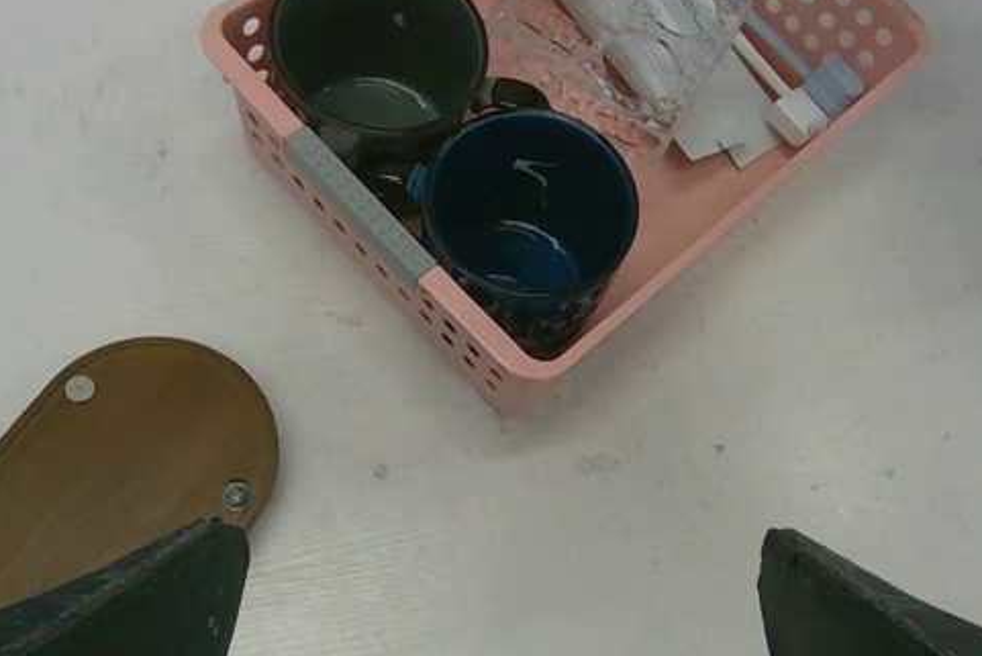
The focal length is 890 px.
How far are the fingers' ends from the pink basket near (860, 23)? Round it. Around 43 cm.
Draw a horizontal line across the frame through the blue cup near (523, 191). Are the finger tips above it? No.
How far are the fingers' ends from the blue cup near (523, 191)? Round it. Around 28 cm.
